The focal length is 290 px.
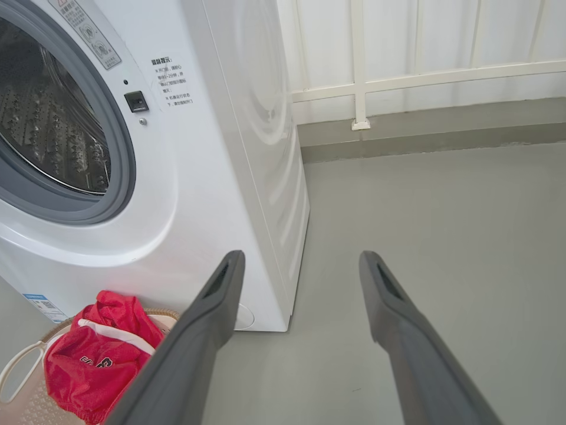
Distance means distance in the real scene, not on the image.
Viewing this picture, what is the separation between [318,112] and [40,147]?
921 millimetres

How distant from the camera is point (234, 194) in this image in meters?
0.371

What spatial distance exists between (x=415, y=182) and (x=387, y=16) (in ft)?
1.939

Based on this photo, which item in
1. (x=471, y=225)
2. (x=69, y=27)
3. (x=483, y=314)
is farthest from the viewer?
(x=471, y=225)

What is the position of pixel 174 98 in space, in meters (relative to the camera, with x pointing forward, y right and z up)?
(0.309, -0.115, 0.121)

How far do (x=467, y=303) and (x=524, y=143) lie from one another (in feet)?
2.463

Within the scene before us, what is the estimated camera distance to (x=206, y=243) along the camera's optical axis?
0.432 m

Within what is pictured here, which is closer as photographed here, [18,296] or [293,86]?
[18,296]

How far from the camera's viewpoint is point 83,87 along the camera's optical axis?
0.330 m

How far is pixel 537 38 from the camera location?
2.983 feet

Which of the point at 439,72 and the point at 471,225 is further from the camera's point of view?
the point at 439,72

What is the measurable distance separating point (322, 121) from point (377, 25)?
38.9 centimetres

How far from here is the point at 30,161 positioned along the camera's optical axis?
0.521 metres

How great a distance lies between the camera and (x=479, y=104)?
3.718 feet

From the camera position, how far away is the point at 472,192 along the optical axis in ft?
2.620

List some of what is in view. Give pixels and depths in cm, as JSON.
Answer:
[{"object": "white railing", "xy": [446, 76], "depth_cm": 100.3}]

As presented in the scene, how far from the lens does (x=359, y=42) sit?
0.967 meters

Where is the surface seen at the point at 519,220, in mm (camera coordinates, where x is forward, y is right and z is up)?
(676, 575, -19)
